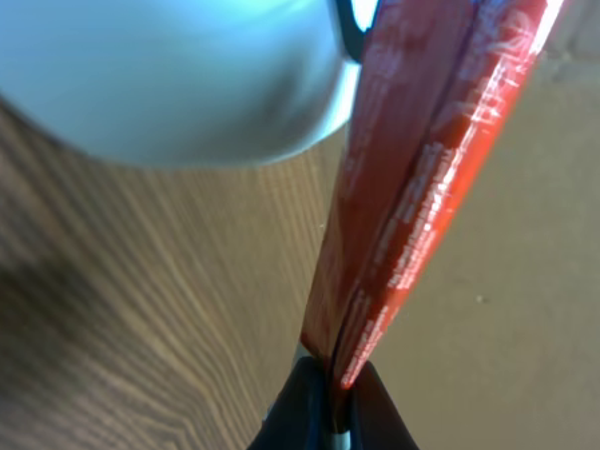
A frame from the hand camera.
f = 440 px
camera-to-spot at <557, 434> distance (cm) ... 40.5
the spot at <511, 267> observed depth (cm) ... 27.9
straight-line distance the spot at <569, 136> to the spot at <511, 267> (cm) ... 10.6
